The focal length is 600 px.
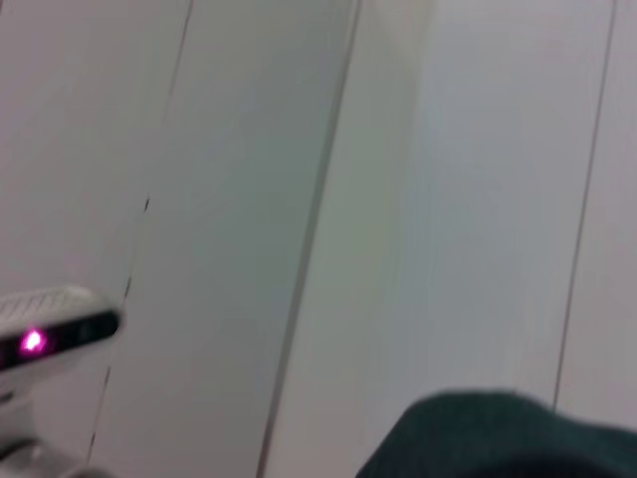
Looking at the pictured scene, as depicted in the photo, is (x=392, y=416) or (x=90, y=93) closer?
(x=392, y=416)

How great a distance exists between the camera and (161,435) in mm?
1174

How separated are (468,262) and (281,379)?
23.59 inches

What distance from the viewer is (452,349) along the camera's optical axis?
763mm

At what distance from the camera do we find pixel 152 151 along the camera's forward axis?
1.163m

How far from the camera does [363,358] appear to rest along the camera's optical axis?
0.953m

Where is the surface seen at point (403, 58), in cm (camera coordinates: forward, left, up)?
(102.5, -13.3, 31.0)

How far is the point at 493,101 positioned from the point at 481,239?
7.23 inches

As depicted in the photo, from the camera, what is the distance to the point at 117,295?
1.149m

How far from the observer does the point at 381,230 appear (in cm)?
98.2

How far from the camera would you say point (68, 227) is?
3.674ft

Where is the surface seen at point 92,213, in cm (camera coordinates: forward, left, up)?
(113.2, 43.5, 5.1)

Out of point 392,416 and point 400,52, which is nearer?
point 392,416

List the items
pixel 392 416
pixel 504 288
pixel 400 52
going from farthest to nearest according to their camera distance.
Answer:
pixel 400 52
pixel 392 416
pixel 504 288

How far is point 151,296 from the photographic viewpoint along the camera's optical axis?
1.168 meters

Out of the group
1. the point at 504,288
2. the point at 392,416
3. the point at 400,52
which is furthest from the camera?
the point at 400,52

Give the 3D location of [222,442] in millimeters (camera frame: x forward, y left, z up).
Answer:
(1209, 205, -402)

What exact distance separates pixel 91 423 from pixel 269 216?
520 mm

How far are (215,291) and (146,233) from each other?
174mm

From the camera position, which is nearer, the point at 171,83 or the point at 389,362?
the point at 389,362

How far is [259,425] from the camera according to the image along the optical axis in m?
1.230

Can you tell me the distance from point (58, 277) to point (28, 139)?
10.00 inches

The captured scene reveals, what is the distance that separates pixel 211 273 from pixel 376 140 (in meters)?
0.424
